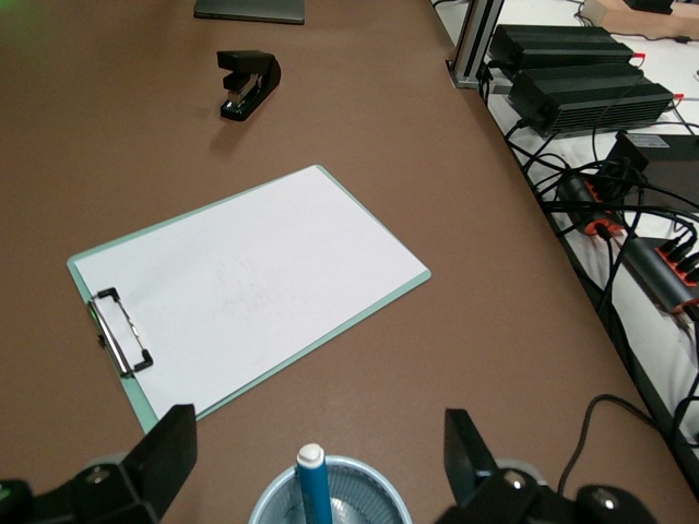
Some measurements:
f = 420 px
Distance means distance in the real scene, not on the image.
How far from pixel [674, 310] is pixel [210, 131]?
61.8 cm.
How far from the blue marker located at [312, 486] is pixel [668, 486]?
32.1 cm.
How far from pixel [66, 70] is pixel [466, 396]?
73.1 cm.
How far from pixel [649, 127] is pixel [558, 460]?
66.7 cm.
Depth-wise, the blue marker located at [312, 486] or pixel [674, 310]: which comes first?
The blue marker located at [312, 486].
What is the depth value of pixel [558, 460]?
35.3 cm.
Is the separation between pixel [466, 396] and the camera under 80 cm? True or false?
True.
